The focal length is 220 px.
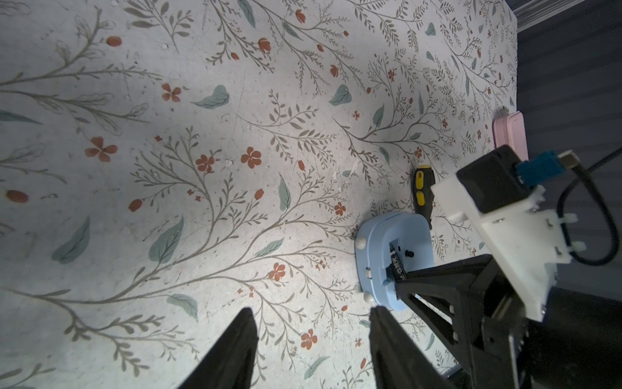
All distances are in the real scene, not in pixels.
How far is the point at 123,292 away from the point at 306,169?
0.157 m

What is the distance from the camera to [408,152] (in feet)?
0.970

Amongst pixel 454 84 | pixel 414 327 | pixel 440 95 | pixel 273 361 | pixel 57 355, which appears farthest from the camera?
pixel 454 84

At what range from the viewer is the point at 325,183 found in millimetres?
220

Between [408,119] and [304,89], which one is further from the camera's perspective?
[408,119]

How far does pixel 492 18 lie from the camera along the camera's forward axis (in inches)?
17.92

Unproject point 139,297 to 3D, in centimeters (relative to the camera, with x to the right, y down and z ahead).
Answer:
(-11.0, 6.2, 14.0)

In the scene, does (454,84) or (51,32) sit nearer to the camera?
(51,32)

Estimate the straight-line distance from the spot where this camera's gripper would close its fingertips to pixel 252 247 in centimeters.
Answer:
9.7

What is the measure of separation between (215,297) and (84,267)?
7.8 cm

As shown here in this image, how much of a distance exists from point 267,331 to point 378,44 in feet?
1.039

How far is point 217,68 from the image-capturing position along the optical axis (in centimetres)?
16.7

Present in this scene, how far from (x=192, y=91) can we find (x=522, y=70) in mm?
761

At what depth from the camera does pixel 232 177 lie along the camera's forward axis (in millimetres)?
172

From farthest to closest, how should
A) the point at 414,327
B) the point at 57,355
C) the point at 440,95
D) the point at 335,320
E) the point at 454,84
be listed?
the point at 454,84, the point at 440,95, the point at 414,327, the point at 335,320, the point at 57,355

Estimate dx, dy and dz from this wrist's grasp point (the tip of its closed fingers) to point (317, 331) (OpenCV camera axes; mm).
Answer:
(7, 75, 117)

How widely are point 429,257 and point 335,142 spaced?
15.6 cm

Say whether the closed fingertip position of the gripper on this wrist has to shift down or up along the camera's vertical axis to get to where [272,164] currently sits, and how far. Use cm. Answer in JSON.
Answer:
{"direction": "up", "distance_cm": 7.5}

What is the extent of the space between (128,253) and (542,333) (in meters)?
0.251

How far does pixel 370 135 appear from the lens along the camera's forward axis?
0.257 metres

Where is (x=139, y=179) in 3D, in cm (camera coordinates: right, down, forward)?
(-11.0, -0.9, 14.1)

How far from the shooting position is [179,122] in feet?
0.503

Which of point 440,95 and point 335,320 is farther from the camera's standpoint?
point 440,95

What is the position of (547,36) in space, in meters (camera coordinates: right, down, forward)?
(0.554, -0.346, 0.507)

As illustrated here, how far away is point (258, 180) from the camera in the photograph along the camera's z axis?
18.3 centimetres

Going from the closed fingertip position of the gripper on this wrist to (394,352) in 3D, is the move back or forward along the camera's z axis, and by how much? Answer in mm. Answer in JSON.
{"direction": "back", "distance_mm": 26}

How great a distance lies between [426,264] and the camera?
237 mm
